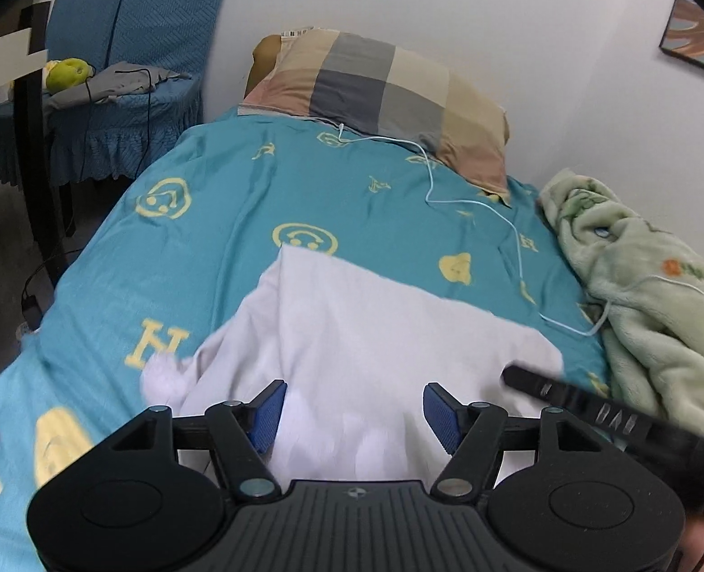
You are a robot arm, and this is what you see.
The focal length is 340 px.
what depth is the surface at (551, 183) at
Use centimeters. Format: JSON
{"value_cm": 78.7}
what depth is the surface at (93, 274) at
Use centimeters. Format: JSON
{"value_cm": 25.8}
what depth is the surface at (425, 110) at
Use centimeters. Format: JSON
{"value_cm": 77.4}
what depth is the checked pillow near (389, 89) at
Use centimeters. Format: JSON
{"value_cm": 75.1}
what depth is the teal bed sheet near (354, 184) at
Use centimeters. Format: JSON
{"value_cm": 51.6}
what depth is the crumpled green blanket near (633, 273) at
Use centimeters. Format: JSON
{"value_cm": 41.2}
